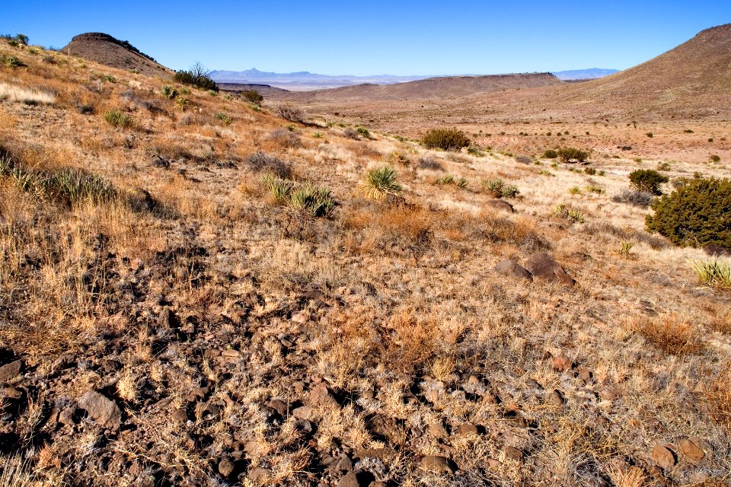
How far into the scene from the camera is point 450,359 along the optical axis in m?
3.82

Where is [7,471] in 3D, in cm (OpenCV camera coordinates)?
(-216, 138, 216)

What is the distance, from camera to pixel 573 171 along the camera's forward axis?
27.2 meters

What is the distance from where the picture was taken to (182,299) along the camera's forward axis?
4141 mm

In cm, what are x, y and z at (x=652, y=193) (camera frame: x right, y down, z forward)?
(1557, -271, 1938)

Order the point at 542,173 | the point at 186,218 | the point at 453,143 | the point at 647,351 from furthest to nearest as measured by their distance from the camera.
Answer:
the point at 453,143 > the point at 542,173 > the point at 186,218 > the point at 647,351

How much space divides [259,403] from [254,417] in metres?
0.15

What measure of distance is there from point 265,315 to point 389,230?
3646 mm

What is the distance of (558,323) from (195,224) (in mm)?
5911

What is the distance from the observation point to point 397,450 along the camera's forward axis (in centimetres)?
280

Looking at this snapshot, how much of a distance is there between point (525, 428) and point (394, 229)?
15.4 feet

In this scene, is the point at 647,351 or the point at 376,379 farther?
the point at 647,351

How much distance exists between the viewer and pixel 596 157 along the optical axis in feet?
120

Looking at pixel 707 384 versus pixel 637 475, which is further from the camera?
pixel 707 384

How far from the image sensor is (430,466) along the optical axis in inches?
104

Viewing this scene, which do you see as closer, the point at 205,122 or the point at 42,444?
the point at 42,444

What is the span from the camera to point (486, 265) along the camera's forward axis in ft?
22.1

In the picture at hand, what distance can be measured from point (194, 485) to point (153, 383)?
3.48 feet

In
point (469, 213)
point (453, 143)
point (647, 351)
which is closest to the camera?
point (647, 351)

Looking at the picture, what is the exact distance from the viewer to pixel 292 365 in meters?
3.47

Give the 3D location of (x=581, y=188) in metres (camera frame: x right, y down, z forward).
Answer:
(11.27, -2.88, 18.62)

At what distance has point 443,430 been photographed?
2.97 metres

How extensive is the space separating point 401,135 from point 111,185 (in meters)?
46.7
